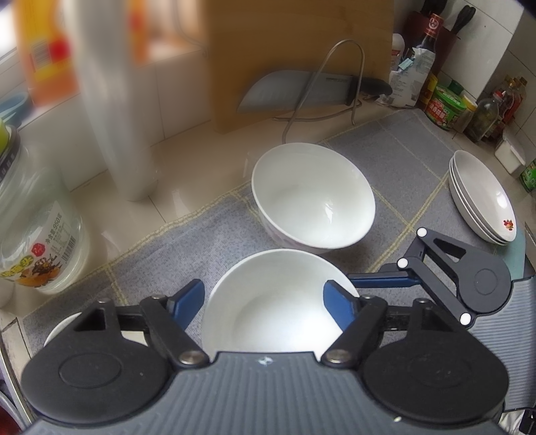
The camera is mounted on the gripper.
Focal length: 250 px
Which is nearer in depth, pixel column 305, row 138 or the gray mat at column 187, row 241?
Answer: The gray mat at column 187, row 241.
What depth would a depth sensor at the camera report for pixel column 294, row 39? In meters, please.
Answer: 0.204m.
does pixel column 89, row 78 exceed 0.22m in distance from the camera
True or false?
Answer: False.
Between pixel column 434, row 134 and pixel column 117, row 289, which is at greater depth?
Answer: Pixel column 434, row 134.
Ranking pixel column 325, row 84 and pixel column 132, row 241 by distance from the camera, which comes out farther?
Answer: Pixel column 325, row 84.
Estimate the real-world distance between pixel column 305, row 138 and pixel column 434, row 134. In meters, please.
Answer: 0.338m.
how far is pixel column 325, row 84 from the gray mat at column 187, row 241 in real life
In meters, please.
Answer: 0.233m.
